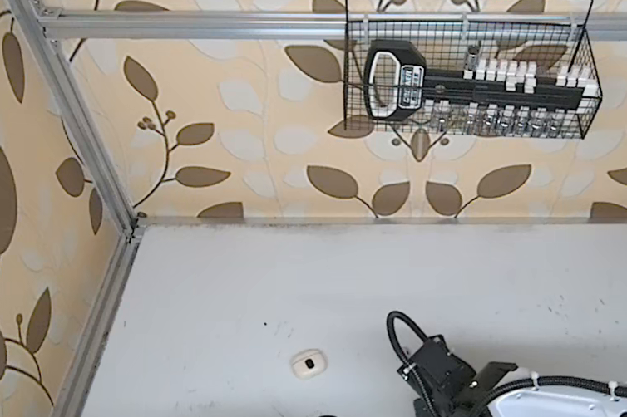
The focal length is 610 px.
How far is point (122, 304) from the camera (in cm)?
110.9
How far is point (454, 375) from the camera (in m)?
0.748
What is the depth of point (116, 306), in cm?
111.3
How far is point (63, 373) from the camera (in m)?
1.066
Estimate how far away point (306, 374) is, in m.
0.989
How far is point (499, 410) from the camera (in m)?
0.659
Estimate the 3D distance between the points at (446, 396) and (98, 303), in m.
0.753
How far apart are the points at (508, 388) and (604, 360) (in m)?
0.458
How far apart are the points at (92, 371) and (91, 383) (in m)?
0.028
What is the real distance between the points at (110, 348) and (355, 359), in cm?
42.3
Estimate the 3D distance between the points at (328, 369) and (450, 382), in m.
0.319
